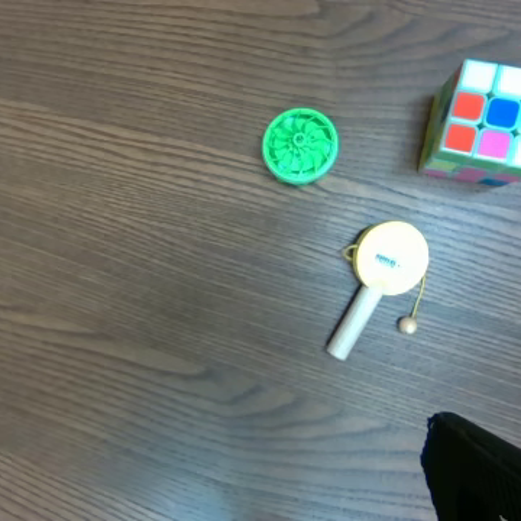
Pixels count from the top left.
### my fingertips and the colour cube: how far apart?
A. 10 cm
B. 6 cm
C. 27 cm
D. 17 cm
C. 27 cm

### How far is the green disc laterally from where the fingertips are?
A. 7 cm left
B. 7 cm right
B. 7 cm right

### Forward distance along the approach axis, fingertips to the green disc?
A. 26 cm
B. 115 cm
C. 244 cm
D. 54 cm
A. 26 cm

